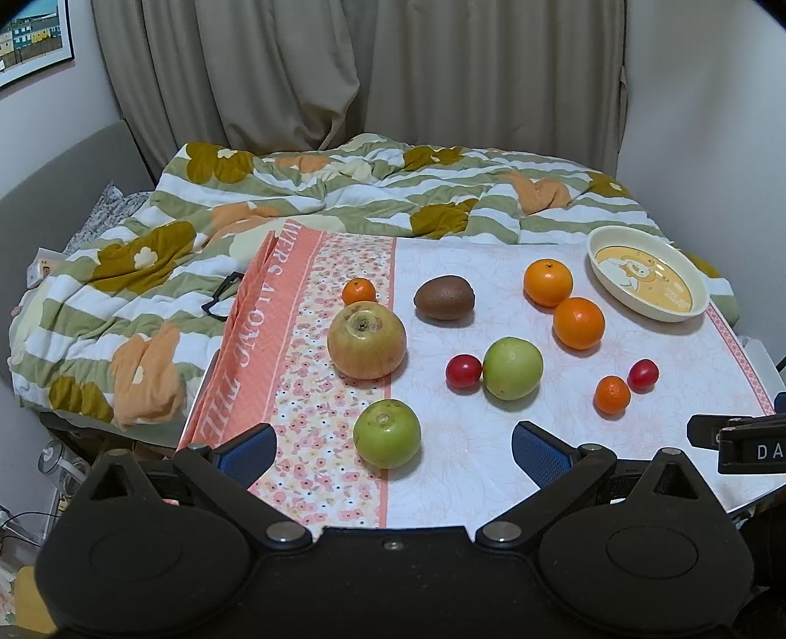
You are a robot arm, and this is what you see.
On the screen, which way vertically is the green apple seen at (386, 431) from the kiwi? Up or down?
Options: down | up
-> down
Is the green apple too wide to fit between the fingers when they open to 20mm?
Options: No | Yes
-> Yes
Is the width of the kiwi greater than 150mm?
Options: Yes | No
-> No
